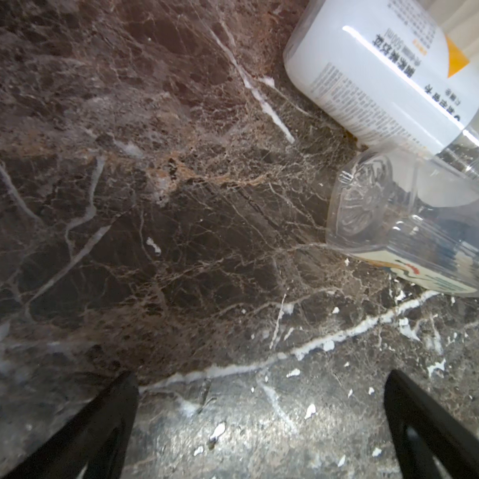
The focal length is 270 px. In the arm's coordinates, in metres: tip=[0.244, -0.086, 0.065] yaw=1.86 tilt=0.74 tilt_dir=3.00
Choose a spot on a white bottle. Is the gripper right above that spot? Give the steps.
White bottle: pixel (374, 62)
Going straight down, the gripper lands at: (219, 352)
Offset right in the picture ≈ 0.061 m
Offset up in the picture ≈ 0.135 m
Picture right, in the arm's axes = (cos(yaw), sin(yaw)) = (cos(1.86), sin(1.86)) = (-0.285, 0.958)
Picture up, in the arm's axes = (-sin(yaw), cos(yaw)) = (-0.958, -0.285)
Move = offset right × picture right + offset up × picture up = 0.061 × (-0.285, 0.958) + 0.135 × (-0.958, -0.285) = (-0.147, 0.020) m
New position = tip + move = (0.244, -0.086) + (-0.147, 0.020) = (0.097, -0.066) m
Length of the move = √((-0.147)² + 0.020²) = 0.148 m
Lined up (within 0.02 m)? 0.148 ≥ 0.02, so no
